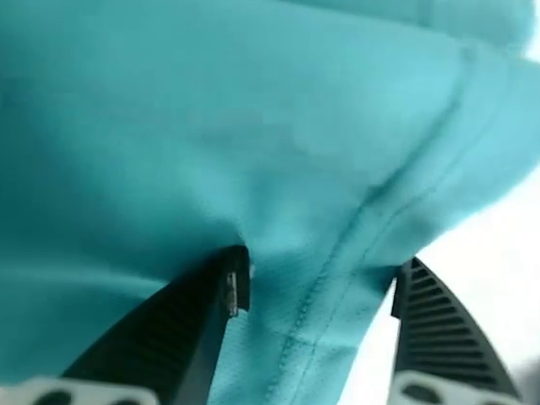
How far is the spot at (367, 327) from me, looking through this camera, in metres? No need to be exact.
0.14 metres
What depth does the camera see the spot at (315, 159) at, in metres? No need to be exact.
0.11 metres
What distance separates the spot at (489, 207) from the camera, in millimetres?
115 millimetres
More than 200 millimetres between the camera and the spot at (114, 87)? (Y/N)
N
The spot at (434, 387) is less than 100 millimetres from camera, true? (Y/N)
Y
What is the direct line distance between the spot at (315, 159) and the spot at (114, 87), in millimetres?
52 millimetres
